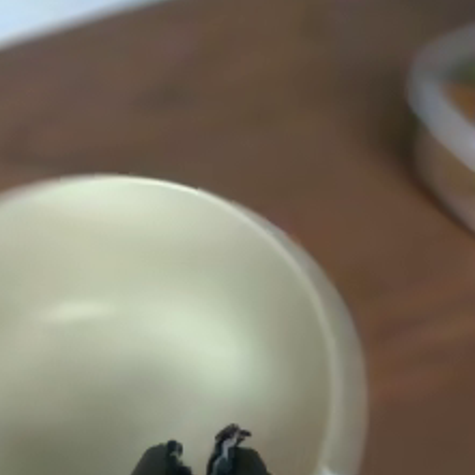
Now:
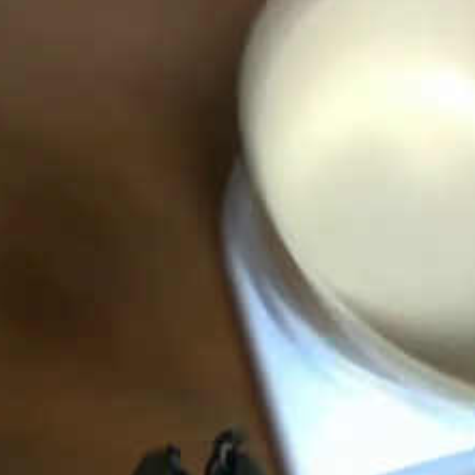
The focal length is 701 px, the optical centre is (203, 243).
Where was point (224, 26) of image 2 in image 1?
out of view
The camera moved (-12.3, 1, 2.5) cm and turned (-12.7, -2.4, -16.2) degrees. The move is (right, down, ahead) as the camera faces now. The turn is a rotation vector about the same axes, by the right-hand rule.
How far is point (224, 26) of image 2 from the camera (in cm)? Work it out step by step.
In image 1: out of view, so can't triangulate
Depth ≈ 34.7 cm
